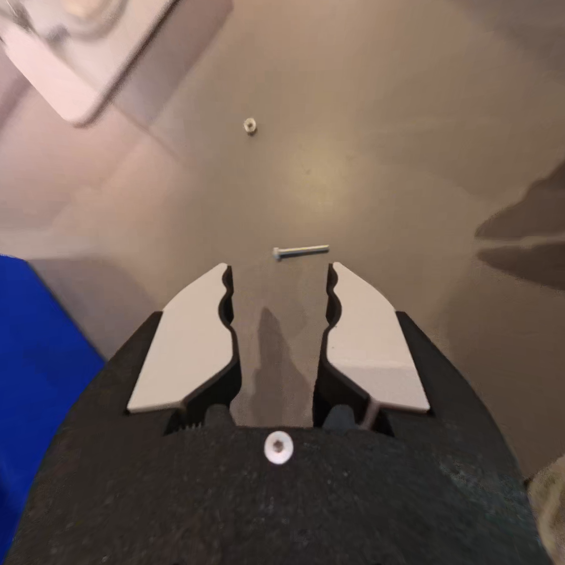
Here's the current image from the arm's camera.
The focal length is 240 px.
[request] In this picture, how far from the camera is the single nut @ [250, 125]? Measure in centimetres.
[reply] Around 21 cm.
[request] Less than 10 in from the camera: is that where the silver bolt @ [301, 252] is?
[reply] Yes.
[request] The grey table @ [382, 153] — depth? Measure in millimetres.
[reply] Around 185 mm.
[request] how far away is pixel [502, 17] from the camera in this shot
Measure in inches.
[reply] Around 7 in.
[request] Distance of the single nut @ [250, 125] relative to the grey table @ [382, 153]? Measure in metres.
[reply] Around 0.12 m.
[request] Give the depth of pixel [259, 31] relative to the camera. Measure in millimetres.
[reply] Around 210 mm.
